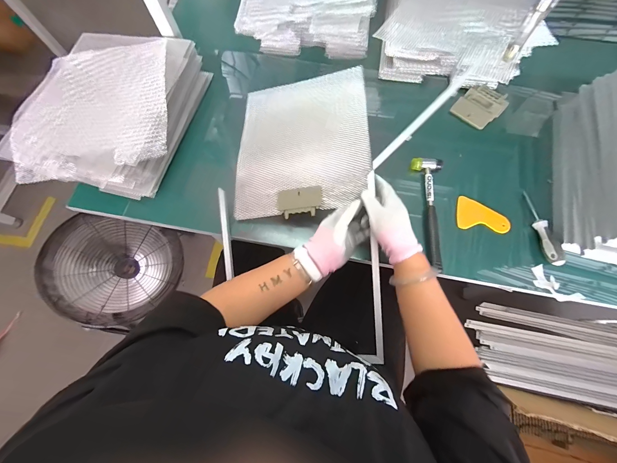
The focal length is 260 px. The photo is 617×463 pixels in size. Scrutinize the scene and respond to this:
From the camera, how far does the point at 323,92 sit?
563 mm

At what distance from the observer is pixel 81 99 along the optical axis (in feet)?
1.742

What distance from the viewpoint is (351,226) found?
511mm

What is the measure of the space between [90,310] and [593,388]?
1.440 m

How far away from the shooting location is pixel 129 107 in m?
0.527

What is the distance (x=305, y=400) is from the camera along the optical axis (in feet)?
0.887

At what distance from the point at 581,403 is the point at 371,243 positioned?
2.178ft

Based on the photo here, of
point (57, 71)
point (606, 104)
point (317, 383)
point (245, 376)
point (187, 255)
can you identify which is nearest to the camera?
point (245, 376)

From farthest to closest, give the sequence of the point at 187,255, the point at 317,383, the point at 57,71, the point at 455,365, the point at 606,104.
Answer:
1. the point at 187,255
2. the point at 57,71
3. the point at 606,104
4. the point at 455,365
5. the point at 317,383

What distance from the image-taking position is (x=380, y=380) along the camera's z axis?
296 millimetres

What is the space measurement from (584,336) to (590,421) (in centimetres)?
17.8

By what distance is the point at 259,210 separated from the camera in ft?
1.701

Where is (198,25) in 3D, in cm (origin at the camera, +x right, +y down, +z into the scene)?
(-36.6, -68.7, 87.7)

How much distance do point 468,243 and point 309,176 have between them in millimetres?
576

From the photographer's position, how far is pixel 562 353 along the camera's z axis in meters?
0.640

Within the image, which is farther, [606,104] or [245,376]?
[606,104]

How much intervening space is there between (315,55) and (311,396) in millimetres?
777

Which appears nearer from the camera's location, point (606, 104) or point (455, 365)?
point (455, 365)

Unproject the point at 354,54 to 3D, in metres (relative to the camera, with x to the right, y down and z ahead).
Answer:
(0.120, -0.459, 0.681)

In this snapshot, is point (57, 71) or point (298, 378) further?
point (57, 71)

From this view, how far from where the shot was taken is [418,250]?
1.364 ft

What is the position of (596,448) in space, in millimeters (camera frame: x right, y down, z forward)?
(776, 584, 707)

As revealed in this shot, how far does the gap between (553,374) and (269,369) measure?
0.748 meters
